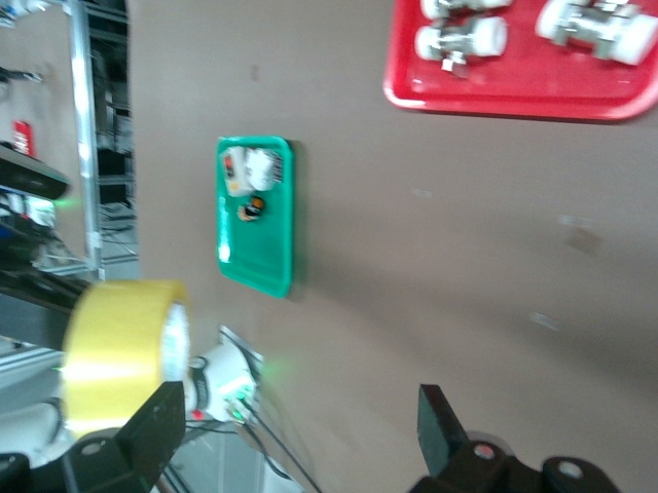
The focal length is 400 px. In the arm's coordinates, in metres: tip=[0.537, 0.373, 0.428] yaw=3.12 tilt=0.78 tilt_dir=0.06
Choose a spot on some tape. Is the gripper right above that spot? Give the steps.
Tape: at (126, 339)
Spot straight below the gripper: (576, 250)
Error right in the picture ≈ -0.143 m
Error up in the picture ≈ -0.011 m
Picture right, in the arm's axes = (cos(yaw), sin(yaw)) = (cos(3.12), sin(3.12)) = (-1.000, 0.022)
Picture up, in the arm's axes = (-sin(yaw), cos(yaw)) = (-0.022, -1.000)
Move = error right × picture right + error up × picture up = -0.143 × (-1.000, 0.022) + (-0.011) × (-0.022, -1.000) = (0.143, 0.008) m
Target = tip + move = (0.537, 0.373) + (0.143, 0.008) = (0.680, 0.381) m
Length of the move = √(0.143² + 0.008²) = 0.143 m
Lined up (within 0.02 m)? 0.143 ≥ 0.02, so no
